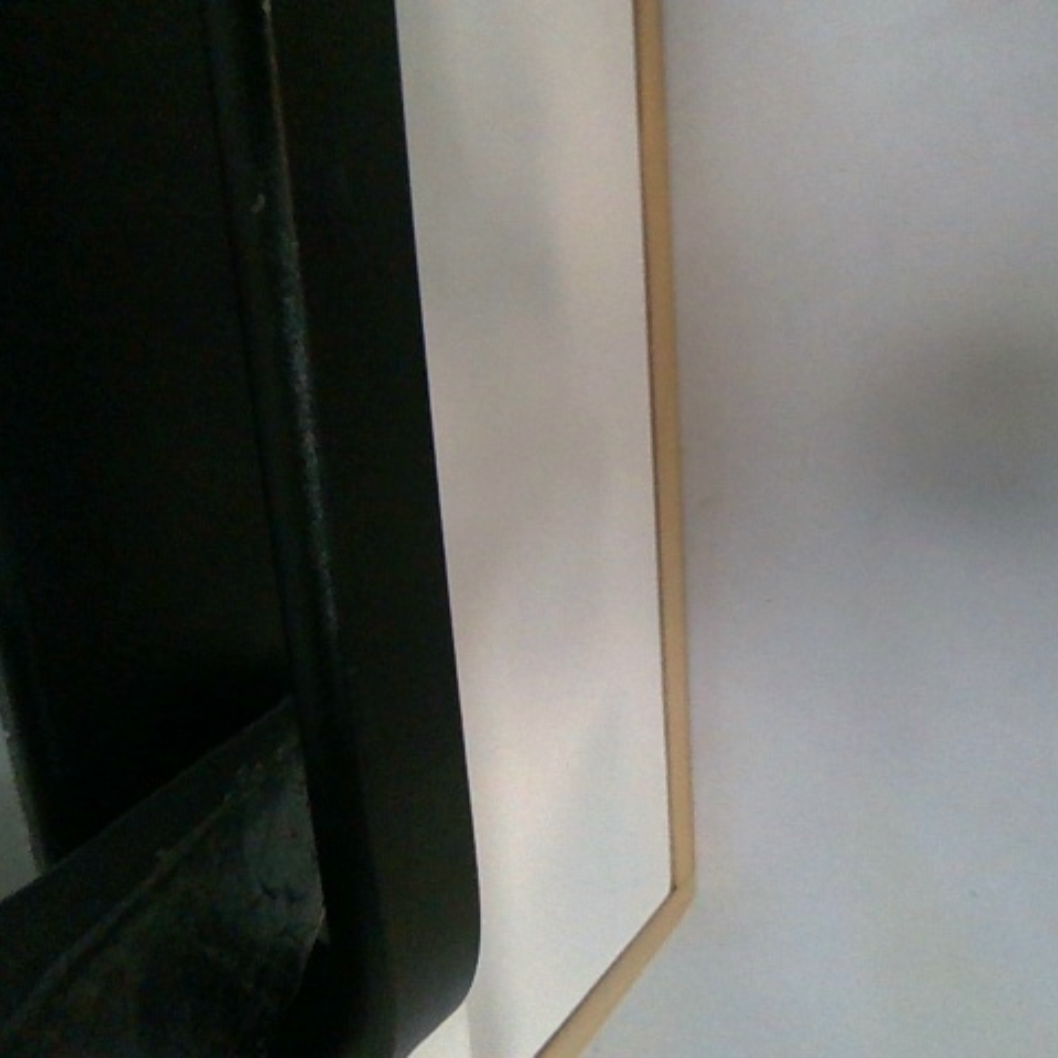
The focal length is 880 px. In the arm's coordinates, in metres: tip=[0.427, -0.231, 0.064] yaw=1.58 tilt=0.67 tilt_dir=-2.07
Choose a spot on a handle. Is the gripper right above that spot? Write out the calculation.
Handle: at (369, 552)
Going straight down, the gripper lands at: (985, 534)
Gap right in the image ≈ -0.017 m
Gap up in the image ≈ 0.022 m, ignoring height (the point only appears below the landing spot because of the viewpoint)
Image right, in the arm's axes = (cos(yaw), sin(yaw)) = (cos(1.58), sin(1.58)) = (-0.009, 1.000)
Image up, in the arm's axes = (-sin(yaw), cos(yaw)) = (-1.000, -0.009)
Move = gap right · image right + gap up · image up = -0.017 · (-0.009, 1.000) + 0.022 · (-1.000, -0.009) = (-0.022, -0.017) m
Goal = tip + move = (0.427, -0.231) + (-0.022, -0.017) = (0.405, -0.248) m
Distance to move = √((-0.022)² + (-0.017)²) = 0.028 m
Lined up (within 0.02 m)? 0.028 ≥ 0.02, so no
